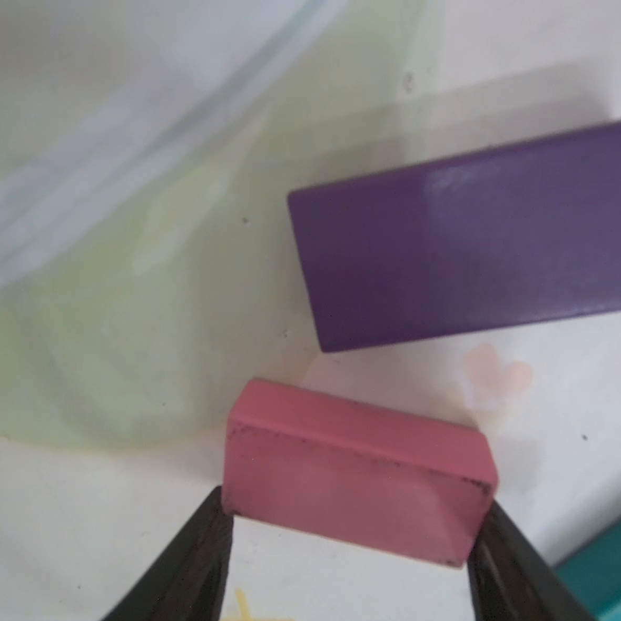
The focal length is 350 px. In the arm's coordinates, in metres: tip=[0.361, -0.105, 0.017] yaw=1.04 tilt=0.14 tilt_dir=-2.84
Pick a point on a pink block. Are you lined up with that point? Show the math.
Pink block: at (338, 468)
Spot straight below the gripper: (351, 506)
Gap right in the picture ~ 0.000 m
Gap up in the picture ~ 0.024 m
Picture right, in the arm's axes = (cos(yaw), sin(yaw)) = (cos(1.04), sin(1.04)) = (0.506, 0.862)
Picture up, in the arm's axes = (-sin(yaw), cos(yaw)) = (-0.862, 0.506)
Move = gap right * picture right + gap up * picture up = 0.000 * (0.506, 0.862) + 0.024 * (-0.862, 0.506) = (-0.021, 0.012) m
Target = tip + move = (0.361, -0.105) + (-0.021, 0.012) = (0.340, -0.093) m
Distance to move = sqrt((-0.021)**2 + 0.012**2) = 0.024 m
Lined up (within 0.02 m)? 0.024 >= 0.02, so no
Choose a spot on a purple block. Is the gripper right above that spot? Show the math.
Purple block: at (518, 233)
Spot straight below the gripper: (351, 506)
Gap right in the picture ~ 0.029 m
Gap up in the picture ~ 0.071 m
Picture right, in the arm's axes = (cos(yaw), sin(yaw)) = (cos(1.04), sin(1.04)) = (0.506, 0.862)
Picture up, in the arm's axes = (-sin(yaw), cos(yaw)) = (-0.862, 0.506)
Move = gap right * picture right + gap up * picture up = 0.029 * (0.506, 0.862) + 0.071 * (-0.862, 0.506) = (-0.047, 0.061) m
Target = tip + move = (0.361, -0.105) + (-0.047, 0.061) = (0.314, -0.044) m
Distance to move = sqrt((-0.047)**2 + 0.061**2) = 0.077 m
Lined up (within 0.02 m)? 0.077 >= 0.02, so no
